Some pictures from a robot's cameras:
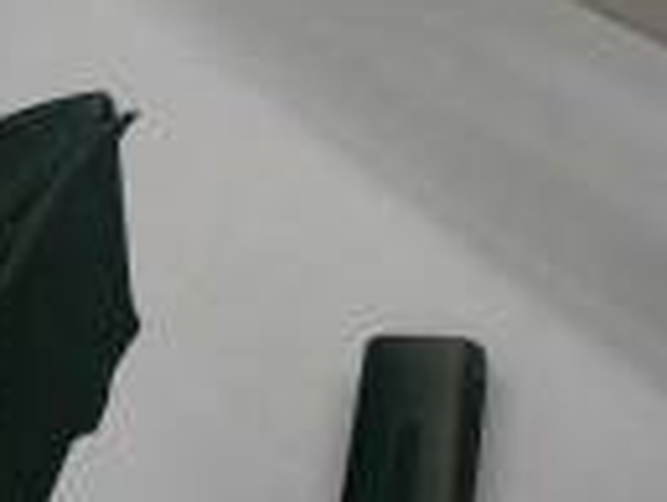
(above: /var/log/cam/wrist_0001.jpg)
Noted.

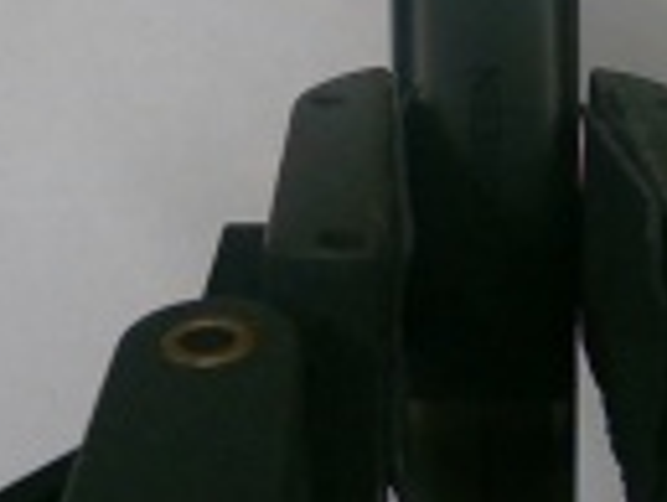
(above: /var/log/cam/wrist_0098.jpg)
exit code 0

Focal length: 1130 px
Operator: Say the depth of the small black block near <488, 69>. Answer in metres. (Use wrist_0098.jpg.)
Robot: The depth is 0.088 meters.
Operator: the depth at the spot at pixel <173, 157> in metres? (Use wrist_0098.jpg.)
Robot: 0.185 meters or so.
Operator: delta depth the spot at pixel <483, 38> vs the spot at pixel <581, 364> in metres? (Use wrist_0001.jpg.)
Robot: It's 0.062 meters deeper.
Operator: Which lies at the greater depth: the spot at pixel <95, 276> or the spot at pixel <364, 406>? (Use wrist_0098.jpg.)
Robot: That would be the spot at pixel <95, 276>.
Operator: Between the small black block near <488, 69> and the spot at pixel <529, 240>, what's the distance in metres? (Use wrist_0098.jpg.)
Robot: The distance is about 0.014 meters.
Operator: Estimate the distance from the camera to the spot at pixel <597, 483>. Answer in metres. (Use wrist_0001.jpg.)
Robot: It's roughly 0.158 meters from the lens.
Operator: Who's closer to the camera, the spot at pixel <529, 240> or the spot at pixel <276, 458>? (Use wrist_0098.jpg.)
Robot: The closer one is the spot at pixel <276, 458>.
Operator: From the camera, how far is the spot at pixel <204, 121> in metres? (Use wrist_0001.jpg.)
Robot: 0.226 meters, roughly.
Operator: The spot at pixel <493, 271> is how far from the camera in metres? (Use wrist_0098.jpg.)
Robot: I'd estimate 0.089 meters.
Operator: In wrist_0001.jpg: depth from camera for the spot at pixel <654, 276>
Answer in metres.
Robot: Close to 0.182 meters.
